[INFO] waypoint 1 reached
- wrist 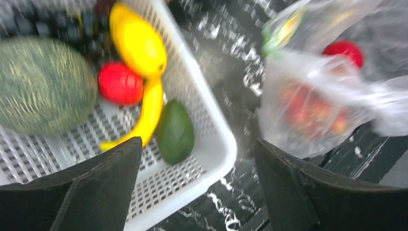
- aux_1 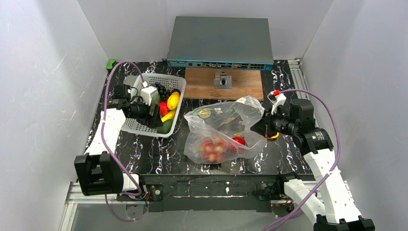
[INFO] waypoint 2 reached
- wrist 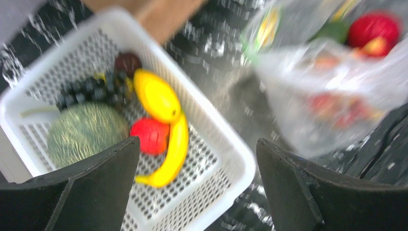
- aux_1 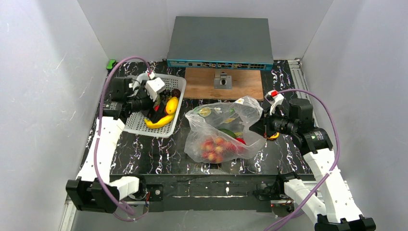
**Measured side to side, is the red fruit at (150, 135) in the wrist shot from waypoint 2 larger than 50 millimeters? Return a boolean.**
True

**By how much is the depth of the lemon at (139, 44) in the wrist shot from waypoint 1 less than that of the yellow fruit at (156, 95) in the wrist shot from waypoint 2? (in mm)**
55

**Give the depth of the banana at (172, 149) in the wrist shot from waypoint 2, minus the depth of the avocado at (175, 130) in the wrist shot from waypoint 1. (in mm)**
52

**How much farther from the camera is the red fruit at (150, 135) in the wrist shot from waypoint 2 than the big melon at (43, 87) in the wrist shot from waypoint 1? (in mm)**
121

